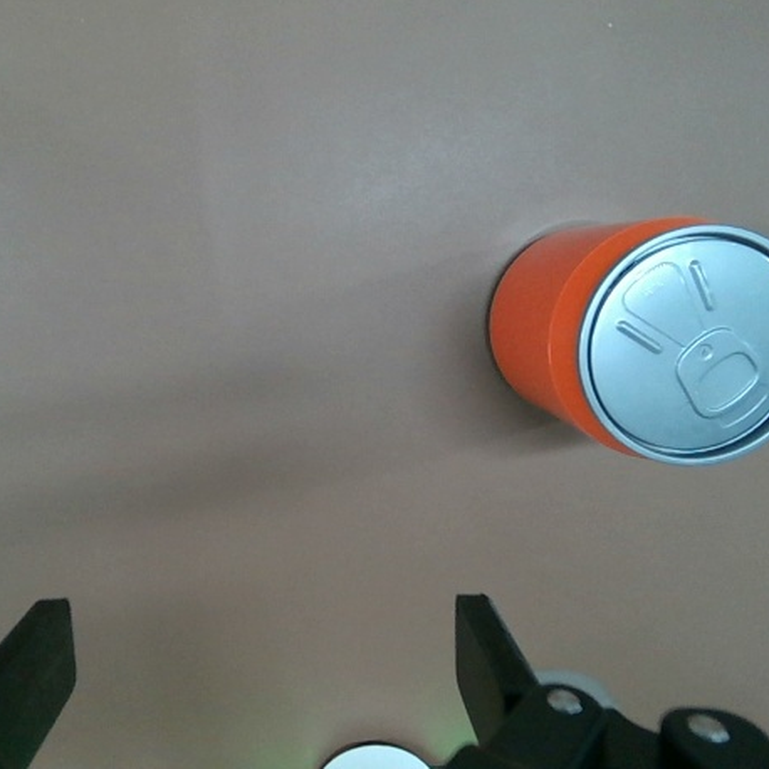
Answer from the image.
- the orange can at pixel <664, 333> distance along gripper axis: 11.1 inches.
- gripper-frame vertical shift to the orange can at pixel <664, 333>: 2.0 inches up.
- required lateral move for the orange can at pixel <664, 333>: Right.
